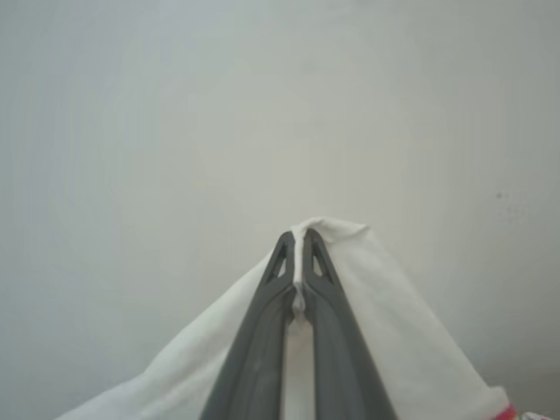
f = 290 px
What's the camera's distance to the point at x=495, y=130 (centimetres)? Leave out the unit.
37.2
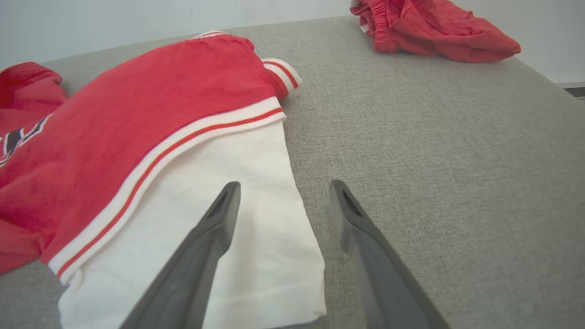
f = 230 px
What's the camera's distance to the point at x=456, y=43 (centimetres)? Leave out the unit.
21.7
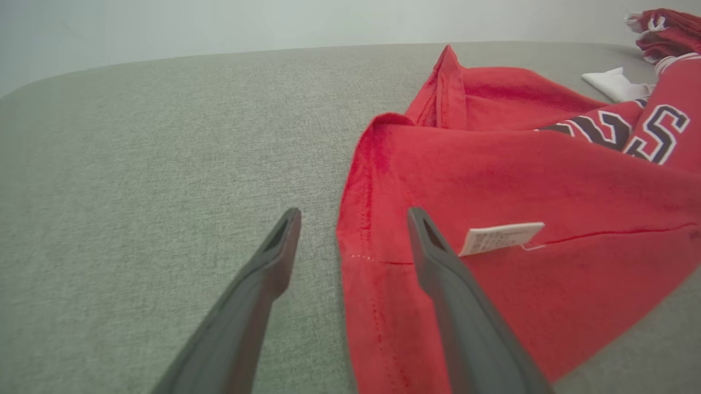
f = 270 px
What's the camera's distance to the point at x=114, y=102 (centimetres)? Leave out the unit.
23.1
